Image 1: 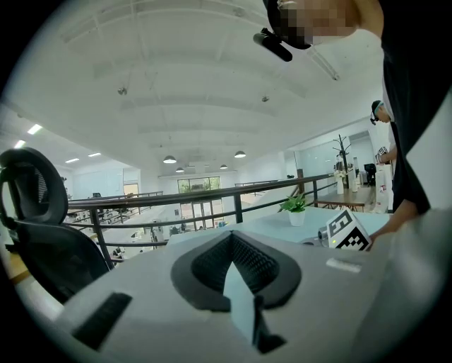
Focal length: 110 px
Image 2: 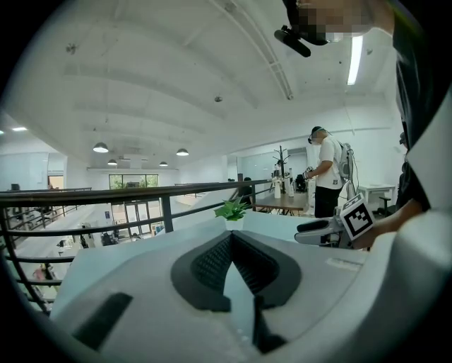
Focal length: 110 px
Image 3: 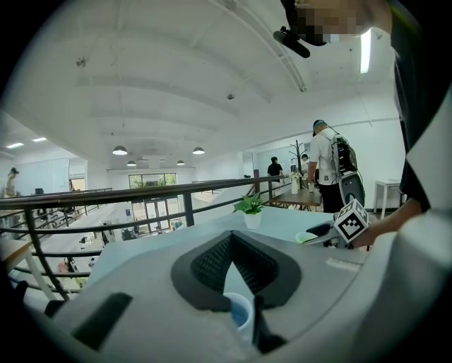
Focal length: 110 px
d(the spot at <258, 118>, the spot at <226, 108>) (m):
1.26
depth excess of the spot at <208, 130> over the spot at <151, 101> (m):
2.46
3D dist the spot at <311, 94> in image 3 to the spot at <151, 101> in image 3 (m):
4.94
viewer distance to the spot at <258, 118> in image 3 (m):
3.58
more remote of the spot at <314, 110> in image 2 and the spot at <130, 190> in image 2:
spot at <314, 110> in image 2
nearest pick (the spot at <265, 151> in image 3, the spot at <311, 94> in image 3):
spot at <311, 94> in image 3
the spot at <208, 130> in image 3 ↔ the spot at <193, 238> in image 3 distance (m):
5.39
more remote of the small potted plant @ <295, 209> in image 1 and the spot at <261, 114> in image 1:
spot at <261, 114> in image 1
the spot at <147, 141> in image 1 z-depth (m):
4.28
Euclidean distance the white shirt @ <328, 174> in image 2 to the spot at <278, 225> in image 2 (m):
1.09
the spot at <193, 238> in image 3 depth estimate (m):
0.50
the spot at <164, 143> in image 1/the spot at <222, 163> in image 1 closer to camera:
spot at <164, 143> in image 1
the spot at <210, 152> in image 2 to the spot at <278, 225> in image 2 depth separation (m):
4.37
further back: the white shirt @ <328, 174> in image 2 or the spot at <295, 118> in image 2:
spot at <295, 118> in image 2
